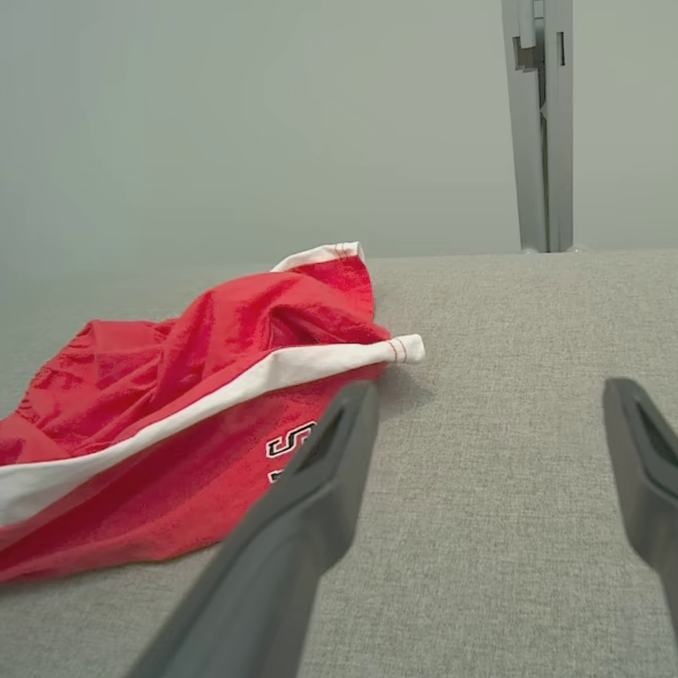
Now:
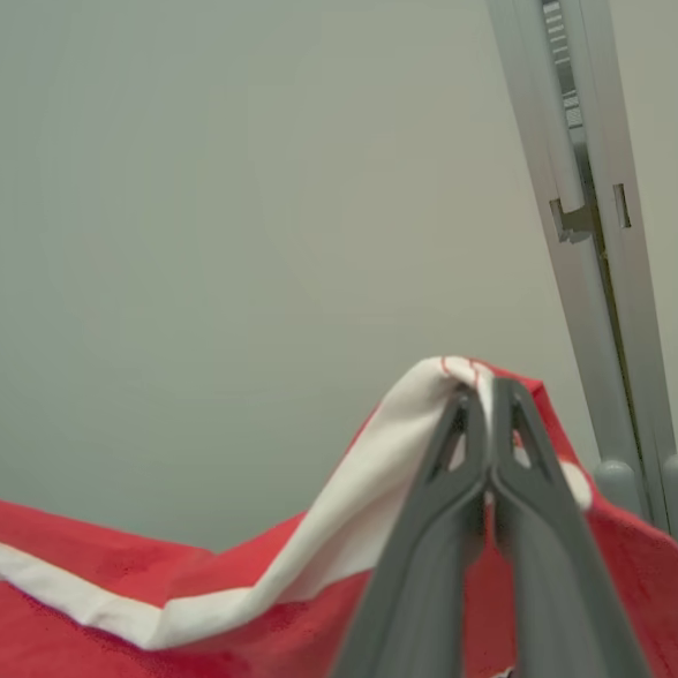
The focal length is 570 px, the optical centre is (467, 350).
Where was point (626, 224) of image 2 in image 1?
[562, 63]
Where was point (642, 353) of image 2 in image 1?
[558, 164]
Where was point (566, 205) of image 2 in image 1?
[523, 43]
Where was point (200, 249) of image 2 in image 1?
[234, 38]
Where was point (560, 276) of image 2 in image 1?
[511, 97]
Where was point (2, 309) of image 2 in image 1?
[32, 72]
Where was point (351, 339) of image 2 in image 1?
[347, 131]
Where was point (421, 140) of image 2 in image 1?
out of view
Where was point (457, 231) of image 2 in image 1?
[443, 51]
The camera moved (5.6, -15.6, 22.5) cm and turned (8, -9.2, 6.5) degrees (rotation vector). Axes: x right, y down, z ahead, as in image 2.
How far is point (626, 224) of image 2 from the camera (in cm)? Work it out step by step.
Match in image 1: (562, 63)
Lens distortion: small
Without the rotation = (562, 63) rotated by (-8, 9.2, -6.5) degrees = (622, 135)
Shift in y = 135 - 224 = -89 px
Pixels from centre = 135 - 350 = -215 px
Depth = (focal length · move down - pixels from centre · move ahead) / shift = (570 · (-15.6) - (-215) · 22.5) / (-89) = (-8892 - (-4837.5)) / (-89) = -4054.5 / (-89) = 45.6 cm
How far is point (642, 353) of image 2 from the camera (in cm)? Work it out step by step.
Match in image 1: (558, 164)
Lens distortion: small
Without the rotation = (558, 164) rotated by (-8, 9.2, -6.5) degrees = (632, 230)
Shift in y = 230 - 353 = -123 px
Pixels from centre = 230 - 350 = -120 px
Depth = (focal length · move down - pixels from centre · move ahead) / shift = (570 · (-15.6) - (-120) · 22.5) / (-123) = (-8892 - (-2700)) / (-123) = -6192 / (-123) = 50.3 cm
